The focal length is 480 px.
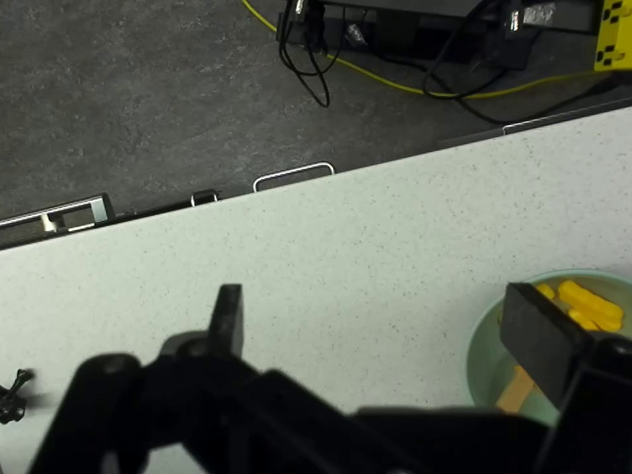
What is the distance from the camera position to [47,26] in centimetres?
149.8

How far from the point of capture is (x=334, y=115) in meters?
1.41

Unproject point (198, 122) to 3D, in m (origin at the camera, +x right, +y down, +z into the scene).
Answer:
(-0.365, -0.356, 1.473)

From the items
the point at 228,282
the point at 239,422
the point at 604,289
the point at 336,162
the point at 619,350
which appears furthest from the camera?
the point at 336,162

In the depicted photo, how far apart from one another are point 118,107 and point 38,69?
1.024 feet

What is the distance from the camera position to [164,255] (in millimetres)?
536

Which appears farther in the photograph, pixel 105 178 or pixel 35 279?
pixel 105 178

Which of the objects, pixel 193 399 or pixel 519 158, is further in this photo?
pixel 519 158

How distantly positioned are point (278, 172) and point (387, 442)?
140.7 cm

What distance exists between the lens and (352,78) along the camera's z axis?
1.38 m

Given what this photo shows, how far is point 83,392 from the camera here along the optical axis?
9.5cm

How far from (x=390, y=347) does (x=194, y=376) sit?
43.4cm

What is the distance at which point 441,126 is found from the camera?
4.484ft

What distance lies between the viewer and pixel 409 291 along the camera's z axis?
19.82 inches

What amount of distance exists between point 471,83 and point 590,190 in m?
0.94

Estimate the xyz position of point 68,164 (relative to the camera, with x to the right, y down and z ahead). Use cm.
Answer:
(-83.4, -24.3, 156.5)

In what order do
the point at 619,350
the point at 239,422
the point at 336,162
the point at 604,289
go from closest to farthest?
1. the point at 239,422
2. the point at 619,350
3. the point at 604,289
4. the point at 336,162

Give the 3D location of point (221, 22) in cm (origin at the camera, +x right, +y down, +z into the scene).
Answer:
(-28.0, -63.6, 141.3)

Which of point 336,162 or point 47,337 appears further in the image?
point 336,162

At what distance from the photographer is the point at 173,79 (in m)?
1.46

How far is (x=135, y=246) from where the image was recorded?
539 millimetres

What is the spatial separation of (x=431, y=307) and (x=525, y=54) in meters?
0.96

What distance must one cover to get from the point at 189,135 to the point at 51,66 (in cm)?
52.6
